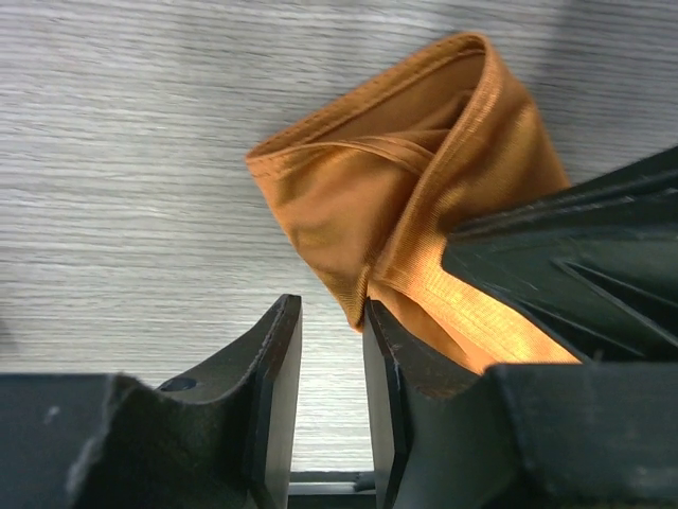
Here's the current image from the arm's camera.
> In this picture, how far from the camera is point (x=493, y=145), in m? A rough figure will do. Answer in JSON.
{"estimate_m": 0.13}
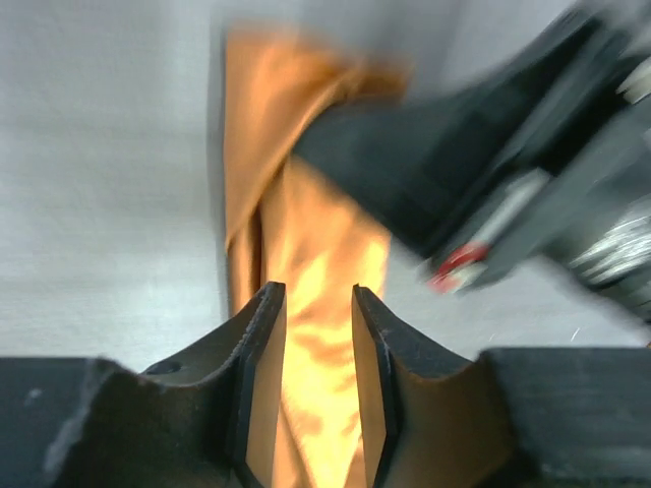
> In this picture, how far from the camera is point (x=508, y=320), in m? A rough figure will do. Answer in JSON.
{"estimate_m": 0.31}
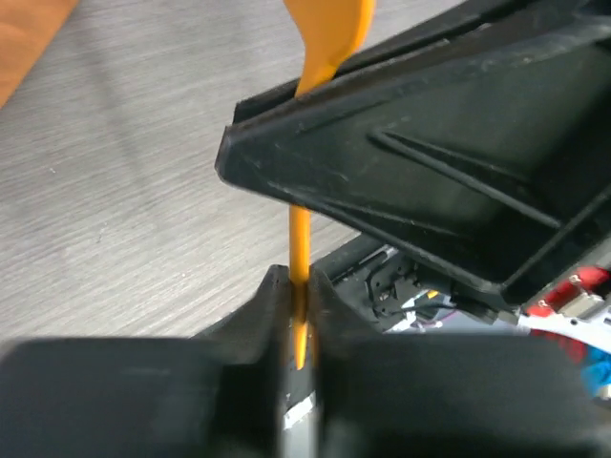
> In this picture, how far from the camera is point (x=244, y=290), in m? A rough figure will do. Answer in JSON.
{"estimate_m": 0.36}
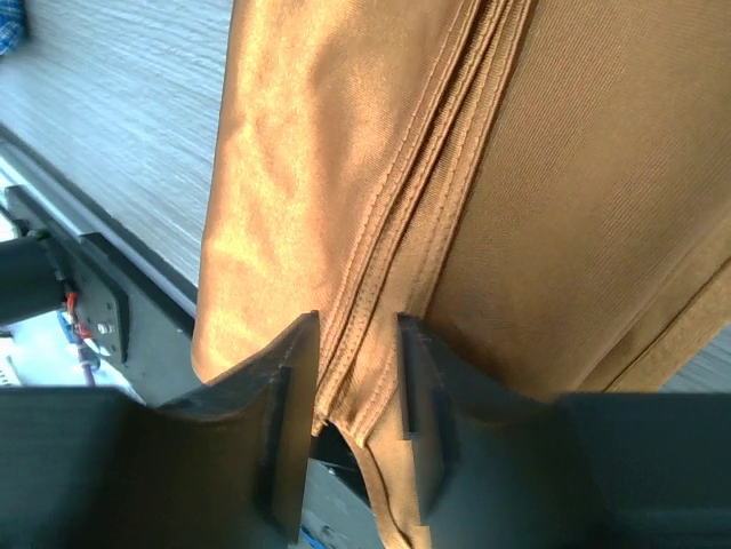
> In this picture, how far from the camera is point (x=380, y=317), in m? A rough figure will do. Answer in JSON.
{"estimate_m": 0.15}
